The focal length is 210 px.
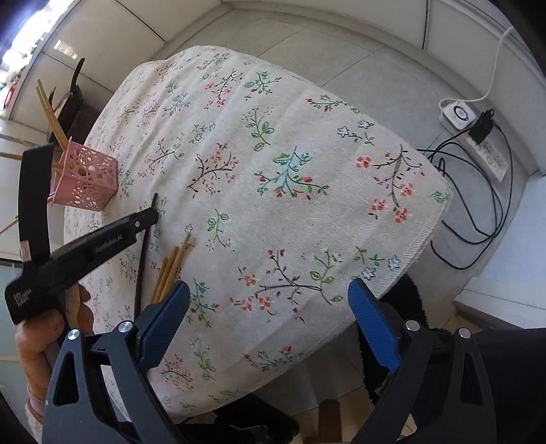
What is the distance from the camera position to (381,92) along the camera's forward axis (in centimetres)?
38.3

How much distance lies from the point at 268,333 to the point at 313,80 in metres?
0.574

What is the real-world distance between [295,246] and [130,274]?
0.205 meters

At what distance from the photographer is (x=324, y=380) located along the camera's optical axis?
356 millimetres

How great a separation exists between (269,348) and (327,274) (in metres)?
0.071

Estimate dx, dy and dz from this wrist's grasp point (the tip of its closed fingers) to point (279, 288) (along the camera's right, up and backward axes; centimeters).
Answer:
(0.6, -0.8, -1.4)

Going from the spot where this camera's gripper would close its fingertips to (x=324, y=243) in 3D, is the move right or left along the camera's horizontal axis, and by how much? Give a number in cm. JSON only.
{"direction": "right", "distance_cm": 3.5}

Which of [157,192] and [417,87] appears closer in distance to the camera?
[157,192]

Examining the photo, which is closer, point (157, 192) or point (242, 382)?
point (242, 382)

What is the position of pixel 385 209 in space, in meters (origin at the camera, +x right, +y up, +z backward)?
(0.076, 0.011, -0.124)

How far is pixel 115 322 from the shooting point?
8.72 inches

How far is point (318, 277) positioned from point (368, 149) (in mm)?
97

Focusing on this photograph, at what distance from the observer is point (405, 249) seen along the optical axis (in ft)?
0.379

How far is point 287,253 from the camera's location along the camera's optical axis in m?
0.146

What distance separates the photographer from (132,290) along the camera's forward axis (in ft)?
0.683

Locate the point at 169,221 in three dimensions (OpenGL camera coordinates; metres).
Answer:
(-0.100, 0.005, -0.195)

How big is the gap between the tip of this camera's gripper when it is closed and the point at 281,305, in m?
0.024

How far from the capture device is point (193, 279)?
17.3 centimetres

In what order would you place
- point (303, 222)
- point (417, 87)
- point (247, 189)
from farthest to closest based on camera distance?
point (417, 87)
point (247, 189)
point (303, 222)

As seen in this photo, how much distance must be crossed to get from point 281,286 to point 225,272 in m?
0.048

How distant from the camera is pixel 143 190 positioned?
0.220m

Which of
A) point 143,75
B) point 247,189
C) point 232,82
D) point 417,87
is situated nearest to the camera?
point 247,189

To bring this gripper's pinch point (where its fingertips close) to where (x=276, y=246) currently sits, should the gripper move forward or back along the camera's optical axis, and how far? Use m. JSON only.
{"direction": "forward", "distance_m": 0.020}

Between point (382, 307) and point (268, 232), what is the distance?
0.315 feet

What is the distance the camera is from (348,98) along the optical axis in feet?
1.354

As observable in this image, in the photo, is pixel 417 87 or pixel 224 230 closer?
pixel 224 230

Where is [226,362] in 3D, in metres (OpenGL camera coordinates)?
(-0.037, -0.116, -0.149)
